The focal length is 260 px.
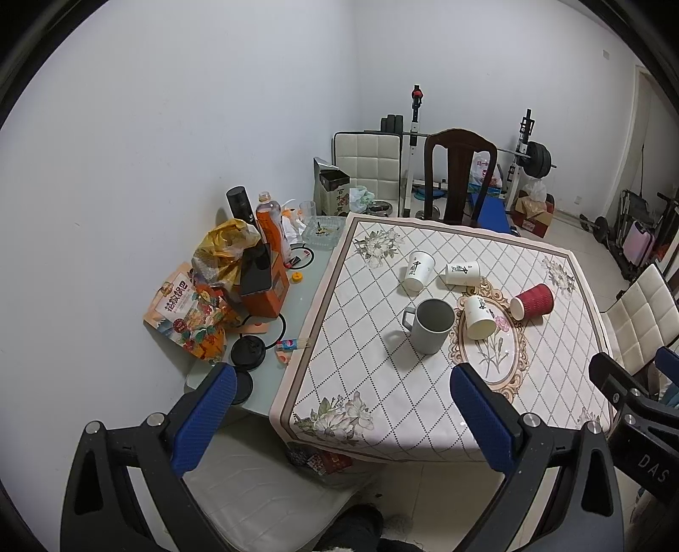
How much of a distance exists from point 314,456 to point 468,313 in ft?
1.923

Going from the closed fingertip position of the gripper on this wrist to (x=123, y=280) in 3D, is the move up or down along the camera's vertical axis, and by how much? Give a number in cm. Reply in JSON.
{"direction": "up", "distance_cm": 5.0}

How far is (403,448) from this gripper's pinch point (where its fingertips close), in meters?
0.427

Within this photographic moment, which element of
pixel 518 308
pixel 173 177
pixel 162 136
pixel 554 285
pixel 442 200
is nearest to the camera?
pixel 162 136

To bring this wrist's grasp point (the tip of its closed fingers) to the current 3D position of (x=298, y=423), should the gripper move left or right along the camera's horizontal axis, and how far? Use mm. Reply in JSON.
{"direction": "left", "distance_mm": 86}

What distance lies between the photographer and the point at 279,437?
672 mm

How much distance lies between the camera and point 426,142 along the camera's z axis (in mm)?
1167

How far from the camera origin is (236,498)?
1.395 feet

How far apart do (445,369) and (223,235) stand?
1.985 feet

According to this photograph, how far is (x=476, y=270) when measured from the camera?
24.31 inches

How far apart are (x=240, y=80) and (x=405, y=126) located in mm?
1915

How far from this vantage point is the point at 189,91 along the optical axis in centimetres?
39.8

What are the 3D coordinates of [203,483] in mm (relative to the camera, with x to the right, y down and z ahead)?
(-338, 475, 436)

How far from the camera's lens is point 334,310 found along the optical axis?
65.0 centimetres

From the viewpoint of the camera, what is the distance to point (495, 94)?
1.534 m

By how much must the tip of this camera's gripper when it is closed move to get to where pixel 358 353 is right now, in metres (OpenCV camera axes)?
(0.039, 0.109, 0.438)

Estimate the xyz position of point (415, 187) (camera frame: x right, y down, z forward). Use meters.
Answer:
(0.758, -1.034, 2.456)

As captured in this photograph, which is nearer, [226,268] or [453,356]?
[453,356]

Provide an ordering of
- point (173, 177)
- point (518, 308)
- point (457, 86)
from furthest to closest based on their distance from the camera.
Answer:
point (457, 86)
point (518, 308)
point (173, 177)

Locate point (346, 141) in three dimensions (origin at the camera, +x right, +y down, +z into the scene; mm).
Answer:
(33, -890, 1403)

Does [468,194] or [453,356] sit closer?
[453,356]

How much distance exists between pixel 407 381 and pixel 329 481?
0.410 m

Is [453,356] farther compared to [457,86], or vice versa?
[457,86]

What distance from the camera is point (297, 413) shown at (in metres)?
0.481

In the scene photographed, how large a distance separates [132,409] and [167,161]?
1.757 ft

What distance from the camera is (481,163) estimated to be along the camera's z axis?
72.97 inches

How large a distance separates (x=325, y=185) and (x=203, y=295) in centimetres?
90.4
